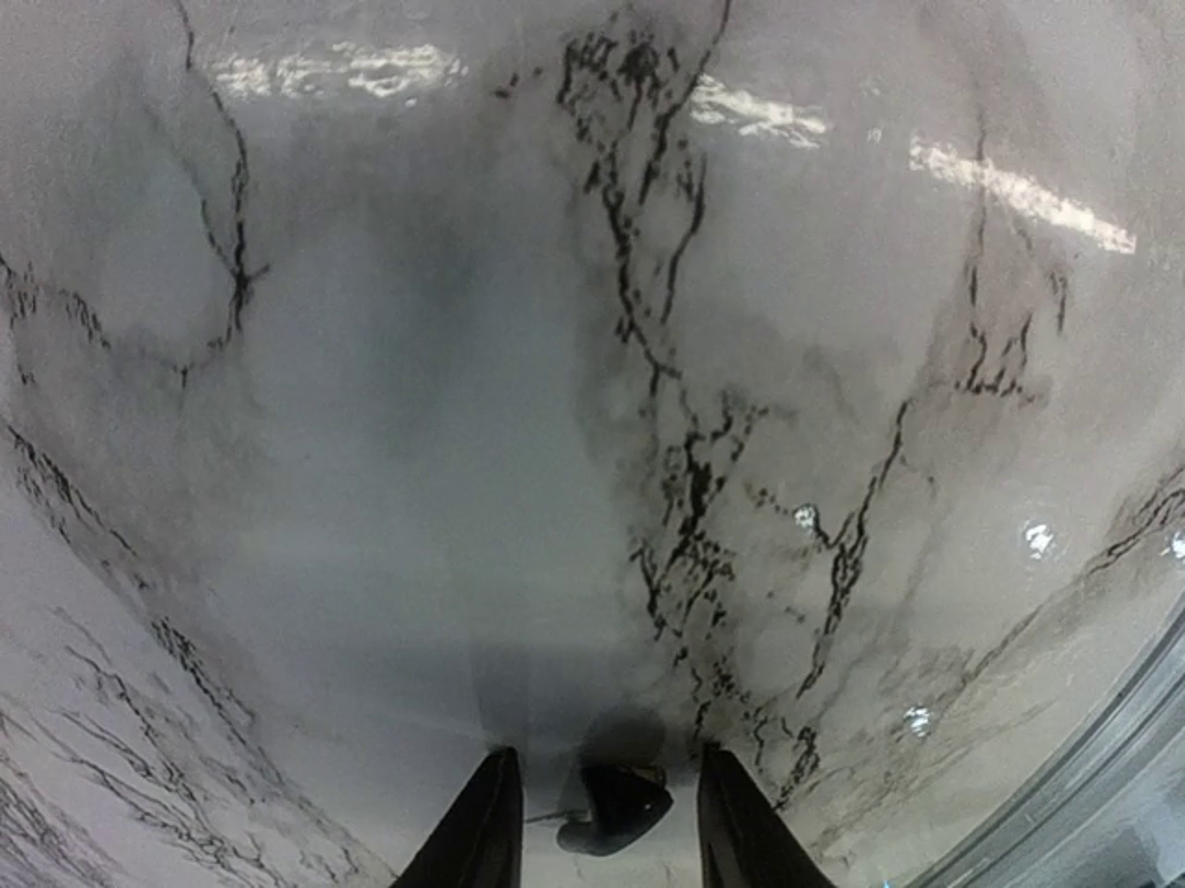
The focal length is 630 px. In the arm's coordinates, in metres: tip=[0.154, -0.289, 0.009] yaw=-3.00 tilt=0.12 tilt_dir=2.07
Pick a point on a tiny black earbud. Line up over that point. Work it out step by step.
Tiny black earbud: at (615, 811)
Going straight down, the gripper lands at: (609, 782)
Offset right in the image ≈ 0.001 m
Offset up in the image ≈ -0.002 m
Image right, in the arm's axes = (cos(yaw), sin(yaw)) = (cos(-3.00), sin(-3.00)) = (-0.990, -0.141)
Image up, in the arm's axes = (-sin(yaw), cos(yaw)) = (0.141, -0.990)
Move = offset right · image right + offset up · image up = 0.001 · (-0.990, -0.141) + (-0.002) · (0.141, -0.990) = (-0.001, 0.002) m
Target = tip + move = (0.154, -0.289) + (-0.001, 0.002) = (0.153, -0.287) m
Length of the move = √((-0.001)² + 0.002²) = 0.002 m
Lined up before the move (within 0.02 m)? 0.002 < 0.02, so yes
